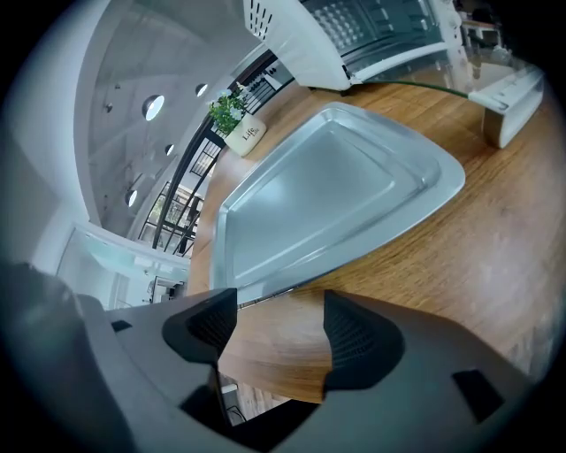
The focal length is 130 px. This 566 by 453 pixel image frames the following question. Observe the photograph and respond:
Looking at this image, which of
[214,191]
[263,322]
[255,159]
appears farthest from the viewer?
[214,191]

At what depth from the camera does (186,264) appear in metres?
2.110

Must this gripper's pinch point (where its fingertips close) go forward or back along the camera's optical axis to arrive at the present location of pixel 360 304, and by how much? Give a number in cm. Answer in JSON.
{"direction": "back", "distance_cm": 4.9}

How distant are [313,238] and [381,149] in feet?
0.407

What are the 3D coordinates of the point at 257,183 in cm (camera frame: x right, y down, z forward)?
(-4.8, -7.9, 25.4)

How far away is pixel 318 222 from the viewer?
0.137 metres

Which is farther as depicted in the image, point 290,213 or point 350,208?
point 290,213

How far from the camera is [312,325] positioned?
0.103m

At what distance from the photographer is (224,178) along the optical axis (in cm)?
43.9

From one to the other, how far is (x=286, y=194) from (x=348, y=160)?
0.091 metres

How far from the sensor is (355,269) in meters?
0.098

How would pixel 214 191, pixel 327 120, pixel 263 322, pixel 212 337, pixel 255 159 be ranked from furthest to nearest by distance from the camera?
1. pixel 214 191
2. pixel 255 159
3. pixel 327 120
4. pixel 263 322
5. pixel 212 337

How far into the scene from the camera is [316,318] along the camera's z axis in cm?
10.3

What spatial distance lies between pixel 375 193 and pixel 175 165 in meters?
6.201

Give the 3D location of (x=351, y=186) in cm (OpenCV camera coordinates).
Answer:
(7.2, -3.9, 12.6)

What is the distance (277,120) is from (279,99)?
0.793 ft

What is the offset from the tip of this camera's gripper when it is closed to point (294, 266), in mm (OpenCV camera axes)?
(20, -8, 27)

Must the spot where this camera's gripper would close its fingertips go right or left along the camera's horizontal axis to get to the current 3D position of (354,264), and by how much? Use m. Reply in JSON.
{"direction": "right", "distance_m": 0.067}

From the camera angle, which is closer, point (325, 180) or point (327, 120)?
point (325, 180)

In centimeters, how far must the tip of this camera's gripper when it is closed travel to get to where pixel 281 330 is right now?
6.2

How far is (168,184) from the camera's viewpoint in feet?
13.174

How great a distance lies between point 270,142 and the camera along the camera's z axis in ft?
0.987

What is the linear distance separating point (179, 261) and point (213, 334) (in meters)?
2.767

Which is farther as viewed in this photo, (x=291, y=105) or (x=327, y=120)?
(x=291, y=105)

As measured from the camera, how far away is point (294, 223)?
0.520ft

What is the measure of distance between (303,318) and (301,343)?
27 mm

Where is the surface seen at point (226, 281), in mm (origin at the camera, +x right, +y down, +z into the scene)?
(-89, 94, 196)
